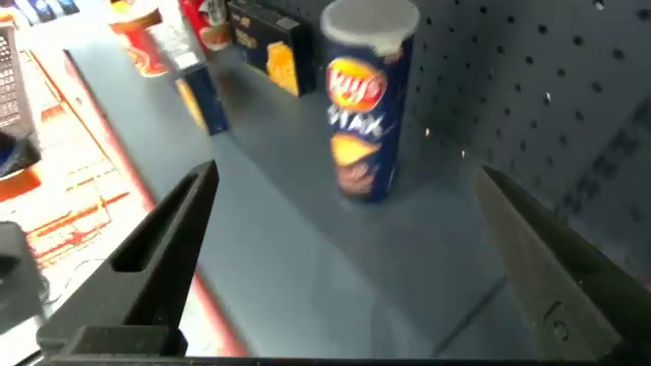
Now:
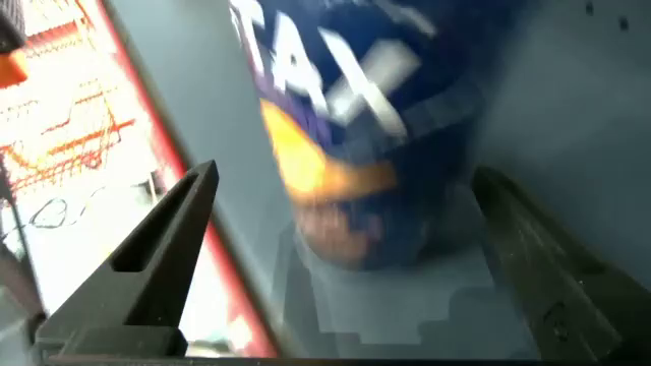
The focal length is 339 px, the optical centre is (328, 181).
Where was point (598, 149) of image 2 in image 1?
[417, 215]
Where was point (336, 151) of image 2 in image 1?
moved
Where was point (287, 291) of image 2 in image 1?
[251, 311]
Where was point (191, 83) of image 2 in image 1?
hidden
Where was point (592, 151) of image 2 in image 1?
[414, 216]
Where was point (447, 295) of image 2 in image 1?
[333, 303]
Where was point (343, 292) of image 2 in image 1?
[280, 308]
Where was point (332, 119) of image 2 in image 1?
moved
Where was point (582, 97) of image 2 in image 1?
[413, 183]
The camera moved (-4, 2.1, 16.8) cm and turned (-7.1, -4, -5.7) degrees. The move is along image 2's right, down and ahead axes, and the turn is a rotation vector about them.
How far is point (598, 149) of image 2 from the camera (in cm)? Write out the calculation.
In image 1: (417, 215)
Lens distortion: small
Corrected for the turn = (417, 215) rotated by (7.1, 4, 5.7) degrees = (440, 183)
Disparity in x = 440 − 598 = -158 px
Pixels from centre = 440 − 328 = 112 px
Depth = (focal length × move right − pixels from centre × move ahead) / disparity = (339 × (-4) − 112 × 16.8) / (-158) = (-1356 − 1881.6) / (-158) = -3237.6 / (-158) = 20.5 cm
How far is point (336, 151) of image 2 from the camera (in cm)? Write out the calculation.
In image 1: it moved, so can't triangulate
Estimated depth ≈ 9.7 cm
